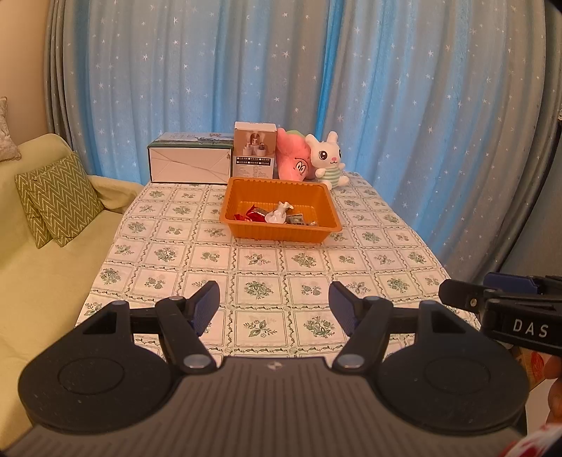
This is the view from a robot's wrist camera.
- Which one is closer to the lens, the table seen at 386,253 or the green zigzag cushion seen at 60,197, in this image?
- The table is nearer the lens.
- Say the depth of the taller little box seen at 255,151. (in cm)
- Roughly 81.6 cm from the viewpoint.
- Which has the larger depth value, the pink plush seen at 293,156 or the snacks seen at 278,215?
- That's the pink plush.
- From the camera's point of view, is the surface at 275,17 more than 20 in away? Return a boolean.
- true
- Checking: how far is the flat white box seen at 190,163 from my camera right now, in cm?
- Its depth is about 79.2 cm.
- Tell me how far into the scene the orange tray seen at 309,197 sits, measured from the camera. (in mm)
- Depth: 750 mm.
